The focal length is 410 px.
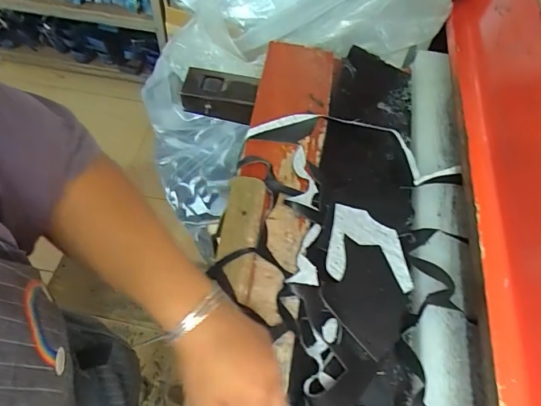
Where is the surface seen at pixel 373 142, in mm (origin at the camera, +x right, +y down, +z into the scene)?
(156, -92, 625)

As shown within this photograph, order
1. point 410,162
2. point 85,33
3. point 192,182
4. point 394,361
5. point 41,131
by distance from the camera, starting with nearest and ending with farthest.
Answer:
1. point 41,131
2. point 394,361
3. point 410,162
4. point 192,182
5. point 85,33

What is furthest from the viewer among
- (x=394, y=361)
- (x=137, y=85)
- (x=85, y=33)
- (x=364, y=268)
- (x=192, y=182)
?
(x=137, y=85)

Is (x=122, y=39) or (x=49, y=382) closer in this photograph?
(x=49, y=382)

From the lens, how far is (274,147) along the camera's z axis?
583mm

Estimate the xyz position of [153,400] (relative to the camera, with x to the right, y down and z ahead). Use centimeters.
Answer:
(-34.1, 57.5, 120.2)

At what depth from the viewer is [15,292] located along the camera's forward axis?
9.62 inches

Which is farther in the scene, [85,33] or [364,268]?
[85,33]

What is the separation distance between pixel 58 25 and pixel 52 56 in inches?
7.39

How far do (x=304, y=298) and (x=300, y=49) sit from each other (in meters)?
0.427

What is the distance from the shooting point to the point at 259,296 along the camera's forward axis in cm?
47.7

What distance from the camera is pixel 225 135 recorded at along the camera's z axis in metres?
0.959

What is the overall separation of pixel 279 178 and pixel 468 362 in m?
0.308

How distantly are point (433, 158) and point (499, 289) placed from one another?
0.749 feet

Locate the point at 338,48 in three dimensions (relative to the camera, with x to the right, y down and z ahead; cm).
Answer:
(11.5, -26.2, 69.9)

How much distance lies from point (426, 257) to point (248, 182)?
235 millimetres

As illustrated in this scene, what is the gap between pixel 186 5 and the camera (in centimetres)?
125.5

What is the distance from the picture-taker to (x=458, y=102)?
59.9cm

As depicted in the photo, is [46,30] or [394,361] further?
[46,30]

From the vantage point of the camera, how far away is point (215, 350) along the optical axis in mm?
328

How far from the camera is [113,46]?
5.199ft

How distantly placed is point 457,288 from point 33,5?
1.584 m

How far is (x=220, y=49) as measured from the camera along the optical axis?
819mm
